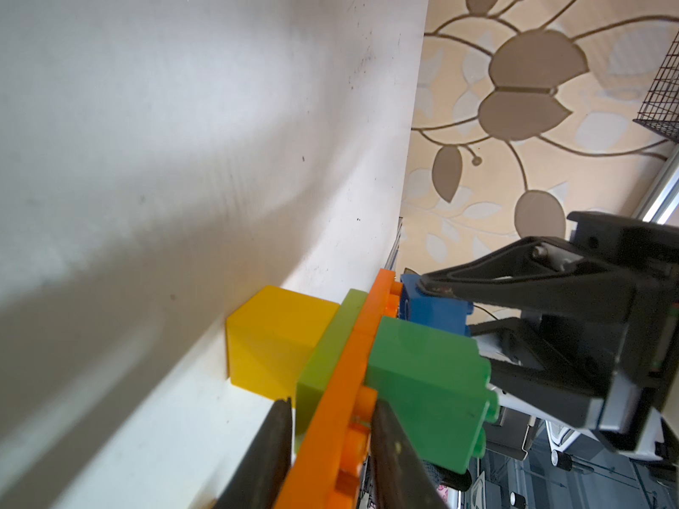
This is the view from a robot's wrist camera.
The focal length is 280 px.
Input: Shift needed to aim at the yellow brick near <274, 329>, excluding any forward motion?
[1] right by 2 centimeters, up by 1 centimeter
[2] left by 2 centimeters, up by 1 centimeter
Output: 2
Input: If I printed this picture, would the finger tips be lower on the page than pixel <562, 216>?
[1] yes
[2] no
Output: 1
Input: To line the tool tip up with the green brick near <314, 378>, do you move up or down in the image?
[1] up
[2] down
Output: 1
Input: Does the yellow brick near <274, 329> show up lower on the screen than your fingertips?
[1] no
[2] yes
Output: 1
